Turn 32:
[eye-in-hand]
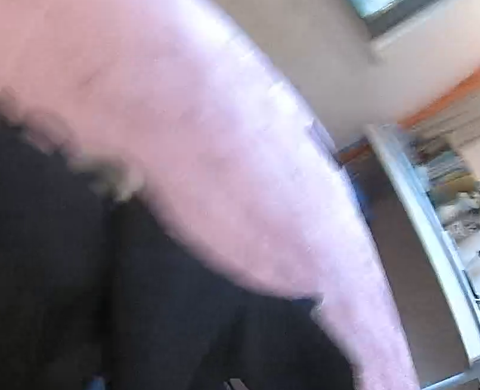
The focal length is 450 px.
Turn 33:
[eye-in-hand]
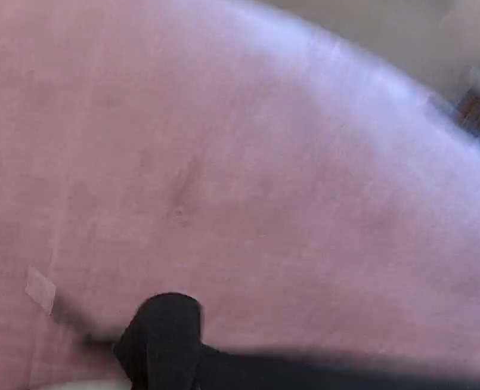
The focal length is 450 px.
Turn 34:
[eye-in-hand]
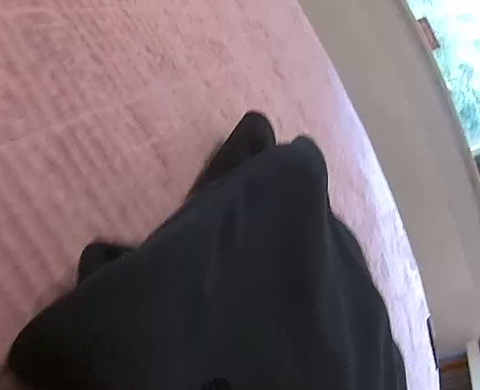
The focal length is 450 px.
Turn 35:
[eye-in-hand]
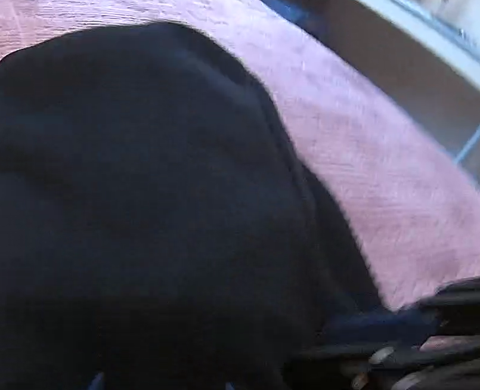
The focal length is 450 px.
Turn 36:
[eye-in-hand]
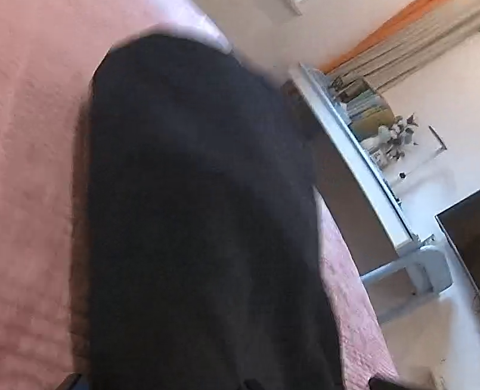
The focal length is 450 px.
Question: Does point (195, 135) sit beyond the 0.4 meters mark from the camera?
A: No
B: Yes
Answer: A: No

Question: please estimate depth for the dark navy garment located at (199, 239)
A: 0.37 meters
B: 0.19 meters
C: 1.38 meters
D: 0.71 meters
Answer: B: 0.19 meters

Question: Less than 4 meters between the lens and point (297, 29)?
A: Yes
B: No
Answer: A: Yes

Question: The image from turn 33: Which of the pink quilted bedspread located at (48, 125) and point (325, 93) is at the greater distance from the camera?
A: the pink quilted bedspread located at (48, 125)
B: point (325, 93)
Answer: B: point (325, 93)

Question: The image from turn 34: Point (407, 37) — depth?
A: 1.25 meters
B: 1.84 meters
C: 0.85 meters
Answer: B: 1.84 meters

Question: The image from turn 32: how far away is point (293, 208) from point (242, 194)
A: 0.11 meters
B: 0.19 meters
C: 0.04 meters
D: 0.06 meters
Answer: B: 0.19 meters

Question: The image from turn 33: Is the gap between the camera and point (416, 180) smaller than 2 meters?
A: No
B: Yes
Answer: B: Yes

